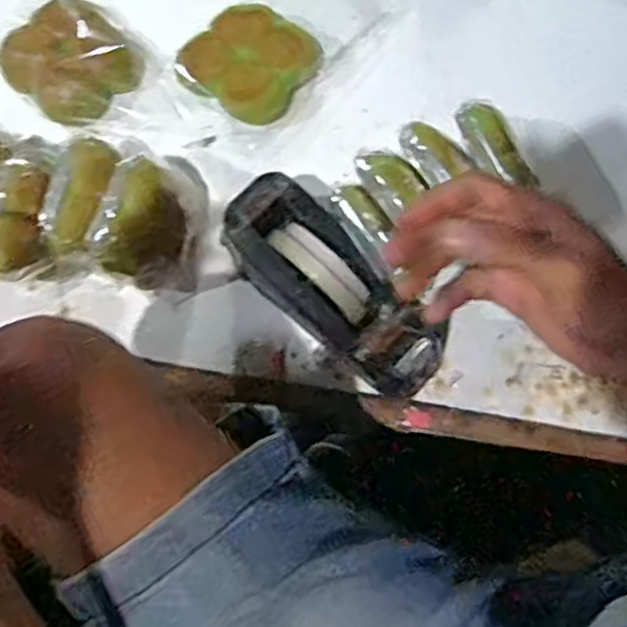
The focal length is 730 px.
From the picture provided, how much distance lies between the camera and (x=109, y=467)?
0.390 m

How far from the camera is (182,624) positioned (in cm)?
39.4

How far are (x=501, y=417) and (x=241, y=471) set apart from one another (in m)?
0.290

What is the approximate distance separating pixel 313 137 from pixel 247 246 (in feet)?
0.506

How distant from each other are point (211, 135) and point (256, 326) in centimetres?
17.9

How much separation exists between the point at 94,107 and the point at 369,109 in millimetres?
252

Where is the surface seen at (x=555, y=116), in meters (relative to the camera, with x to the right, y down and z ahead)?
(0.229, -0.186, 0.657)

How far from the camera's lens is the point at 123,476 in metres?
0.393

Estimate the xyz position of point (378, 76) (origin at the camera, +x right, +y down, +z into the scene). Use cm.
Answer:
(6.2, -22.6, 67.1)

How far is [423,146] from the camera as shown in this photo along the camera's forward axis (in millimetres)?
559

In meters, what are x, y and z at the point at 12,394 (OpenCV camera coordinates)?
(-0.140, 0.035, 0.367)

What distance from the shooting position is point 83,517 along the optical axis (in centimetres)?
37.9

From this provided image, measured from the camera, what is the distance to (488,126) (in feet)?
1.804

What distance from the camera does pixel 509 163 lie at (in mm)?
551

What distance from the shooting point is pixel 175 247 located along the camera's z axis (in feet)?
2.043

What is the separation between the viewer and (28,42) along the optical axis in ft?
2.133

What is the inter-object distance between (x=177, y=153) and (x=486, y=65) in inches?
11.95

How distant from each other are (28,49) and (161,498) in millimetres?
449
